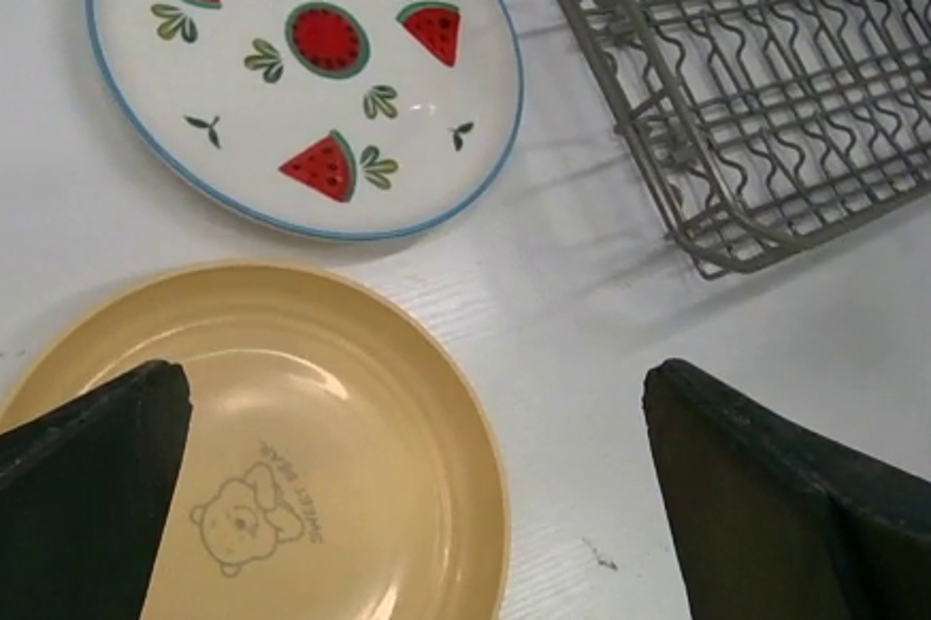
**Question:** To line up with the gripper, should the fruit plate at (303, 41) travel right or left across the picture?
**Answer:** right

**Question:** If the gripper's fingertips can travel only 0.16 m, is the yellow plate at (327, 589) out of reach? Yes or no?
**Answer:** yes

**Question:** Would a 0.1 m forward shift leave the gripper's fingertips short of the fruit plate at (303, 41)? Yes or no?
**Answer:** yes

